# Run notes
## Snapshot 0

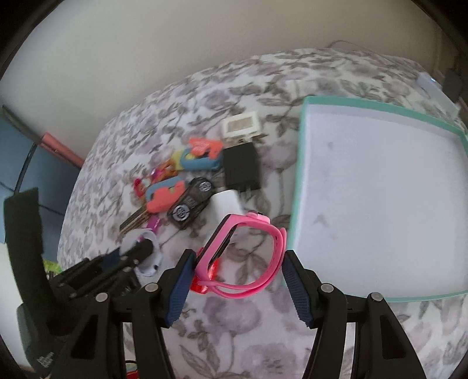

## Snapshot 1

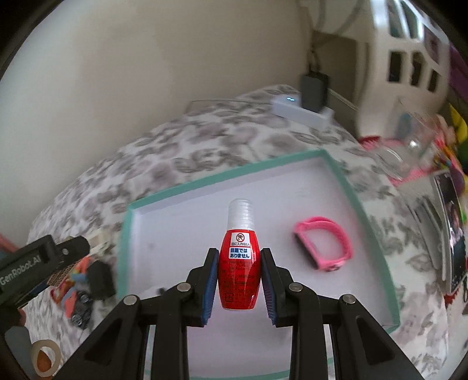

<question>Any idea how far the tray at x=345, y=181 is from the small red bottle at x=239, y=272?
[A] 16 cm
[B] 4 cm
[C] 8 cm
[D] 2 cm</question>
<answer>[A] 16 cm</answer>
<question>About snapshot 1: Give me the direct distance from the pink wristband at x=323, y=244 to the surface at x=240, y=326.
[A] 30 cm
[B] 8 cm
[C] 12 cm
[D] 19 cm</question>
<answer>[C] 12 cm</answer>
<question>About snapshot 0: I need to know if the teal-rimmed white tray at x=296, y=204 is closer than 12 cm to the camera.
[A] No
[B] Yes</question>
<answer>[A] No</answer>
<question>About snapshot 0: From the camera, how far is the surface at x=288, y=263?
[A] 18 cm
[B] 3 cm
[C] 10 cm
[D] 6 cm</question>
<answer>[C] 10 cm</answer>
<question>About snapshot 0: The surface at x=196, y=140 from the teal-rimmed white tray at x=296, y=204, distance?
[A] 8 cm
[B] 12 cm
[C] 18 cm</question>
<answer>[C] 18 cm</answer>
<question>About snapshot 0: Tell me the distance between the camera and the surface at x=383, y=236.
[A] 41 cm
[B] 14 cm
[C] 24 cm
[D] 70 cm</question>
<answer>[B] 14 cm</answer>
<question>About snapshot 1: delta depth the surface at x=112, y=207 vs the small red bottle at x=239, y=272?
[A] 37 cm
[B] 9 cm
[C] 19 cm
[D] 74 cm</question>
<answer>[C] 19 cm</answer>
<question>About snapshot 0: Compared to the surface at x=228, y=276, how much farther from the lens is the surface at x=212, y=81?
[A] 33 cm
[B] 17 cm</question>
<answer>[B] 17 cm</answer>
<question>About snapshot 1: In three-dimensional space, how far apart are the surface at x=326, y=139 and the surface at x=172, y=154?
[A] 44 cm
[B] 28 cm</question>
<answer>[B] 28 cm</answer>
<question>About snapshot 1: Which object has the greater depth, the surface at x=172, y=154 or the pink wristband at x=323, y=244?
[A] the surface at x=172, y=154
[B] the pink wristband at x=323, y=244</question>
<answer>[A] the surface at x=172, y=154</answer>
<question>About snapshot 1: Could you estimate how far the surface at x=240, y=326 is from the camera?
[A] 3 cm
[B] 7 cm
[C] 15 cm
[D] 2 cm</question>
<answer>[C] 15 cm</answer>
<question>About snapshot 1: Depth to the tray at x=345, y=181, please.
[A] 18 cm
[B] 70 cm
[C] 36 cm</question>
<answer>[A] 18 cm</answer>
